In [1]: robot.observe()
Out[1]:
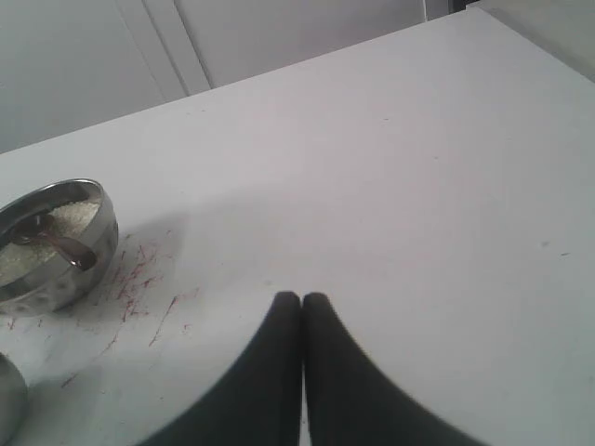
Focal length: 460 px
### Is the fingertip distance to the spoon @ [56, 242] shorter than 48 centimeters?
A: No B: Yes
B

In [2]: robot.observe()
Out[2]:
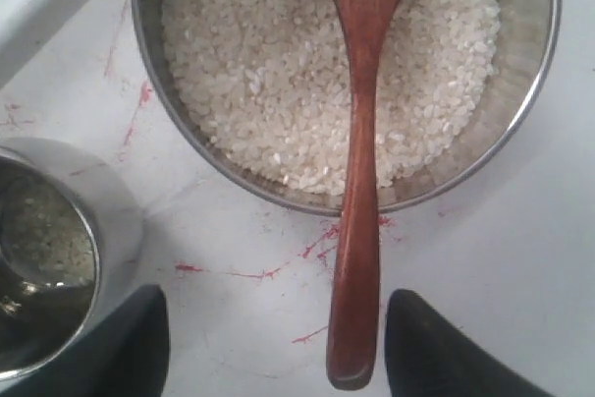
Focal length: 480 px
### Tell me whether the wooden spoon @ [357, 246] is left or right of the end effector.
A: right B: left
A

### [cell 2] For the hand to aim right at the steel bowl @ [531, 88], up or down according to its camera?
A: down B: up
B

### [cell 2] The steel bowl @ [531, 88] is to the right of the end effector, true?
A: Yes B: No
A

